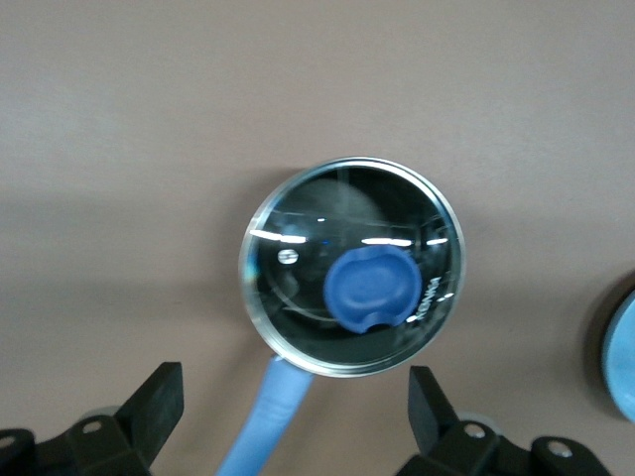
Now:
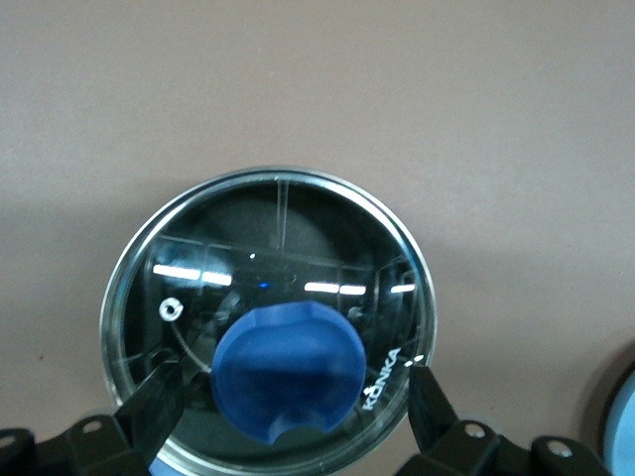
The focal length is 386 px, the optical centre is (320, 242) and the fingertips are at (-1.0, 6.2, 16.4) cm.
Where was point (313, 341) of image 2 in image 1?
[386, 269]
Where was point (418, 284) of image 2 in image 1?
[450, 236]
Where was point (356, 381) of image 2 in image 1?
[416, 291]
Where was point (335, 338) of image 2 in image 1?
[400, 266]
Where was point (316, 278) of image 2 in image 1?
[371, 235]
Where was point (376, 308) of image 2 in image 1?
[419, 253]
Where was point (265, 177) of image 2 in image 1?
[337, 165]
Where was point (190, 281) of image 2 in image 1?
[294, 239]
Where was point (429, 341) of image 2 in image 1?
[460, 275]
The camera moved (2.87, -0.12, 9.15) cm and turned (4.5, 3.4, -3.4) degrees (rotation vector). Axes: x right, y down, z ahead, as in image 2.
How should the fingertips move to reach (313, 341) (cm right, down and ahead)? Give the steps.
Match in image 1: (386, 269)
Lens distortion: small
Without the rotation = (386, 269) rotated by (-4.5, -3.4, 3.4) degrees = (361, 303)
Disparity in x = 361 - 313 = 48 px
Pixels from centre = 361 - 320 = 41 px
Depth = (focal length * move right - pixels from centre * move ahead) / disparity = (386 * 2.87 - 41 * 9.15) / 48 = (1107.82 - 375.15) / 48 = 732.67 / 48 = 15.3 cm
Right of the camera = (x - centre x) * depth / focal length = (313 - 320) * 15.3 / 386 = -0.3 cm
Down from the camera = (y - centre y) * depth / focal length = (341 - 242) * 15.3 / 386 = 3.9 cm
From the fingertips = (right, down, depth) - fingertips = (-0.3, 3.9, 15.3) - (-1.0, 6.2, 16.4) = (0.7, -2.3, -1.1) cm
Is that point where the fingertips would close? no
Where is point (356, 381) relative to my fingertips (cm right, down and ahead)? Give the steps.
Match in image 1: (416, 291)
Lens distortion: small
Without the rotation = (416, 291) rotated by (-4.5, -3.4, 3.4) degrees = (389, 326)
Disparity in y = 326 - 381 = -55 px
Pixels from centre = 326 - 242 = 84 px
Depth = (focal length * move down - pixels from centre * move ahead) / disparity = (386 * (-0.12) - 84 * 9.15) / (-55) = (-46.32 - 768.6) / (-55) = -814.92 / (-55) = 14.8 cm
Right of the camera = (x - centre x) * depth / focal length = (356 - 320) * 14.8 / 386 = 1.4 cm
Down from the camera = (y - centre y) * depth / focal length = (381 - 242) * 14.8 / 386 = 5.3 cm
From the fingertips = (right, down, depth) - fingertips = (1.4, 5.3, 14.8) - (-1.0, 6.2, 16.4) = (2.4, -0.9, -1.6) cm
Is that point where the fingertips would close? maybe
